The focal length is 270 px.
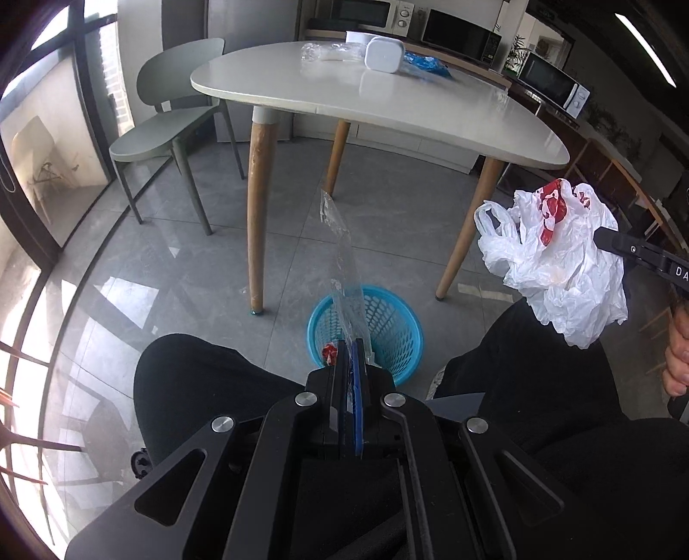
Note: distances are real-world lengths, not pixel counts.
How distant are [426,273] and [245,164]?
1104 millimetres

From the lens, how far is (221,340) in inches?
30.40

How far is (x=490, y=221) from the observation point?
250 mm

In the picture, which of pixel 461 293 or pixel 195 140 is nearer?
pixel 461 293

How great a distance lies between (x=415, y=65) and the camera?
407mm

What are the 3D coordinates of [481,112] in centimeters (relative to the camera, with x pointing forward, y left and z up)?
(27.1, -18.1, 23.5)

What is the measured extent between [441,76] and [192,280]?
99.4 centimetres

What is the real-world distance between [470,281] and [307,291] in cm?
67.8

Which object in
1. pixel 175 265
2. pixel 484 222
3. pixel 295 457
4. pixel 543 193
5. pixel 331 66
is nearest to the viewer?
pixel 295 457

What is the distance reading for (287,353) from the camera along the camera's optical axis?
2.585 feet

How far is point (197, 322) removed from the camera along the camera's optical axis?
2.594ft

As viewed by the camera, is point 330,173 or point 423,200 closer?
point 330,173

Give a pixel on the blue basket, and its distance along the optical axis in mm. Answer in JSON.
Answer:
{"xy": [388, 332], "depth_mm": 740}

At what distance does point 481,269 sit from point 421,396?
2.143ft

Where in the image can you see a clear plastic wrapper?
[340,254]

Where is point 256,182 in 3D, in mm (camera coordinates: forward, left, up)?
(440, 170, 187)

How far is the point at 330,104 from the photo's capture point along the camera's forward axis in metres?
0.188

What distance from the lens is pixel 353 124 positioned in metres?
1.373

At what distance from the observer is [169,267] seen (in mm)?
881
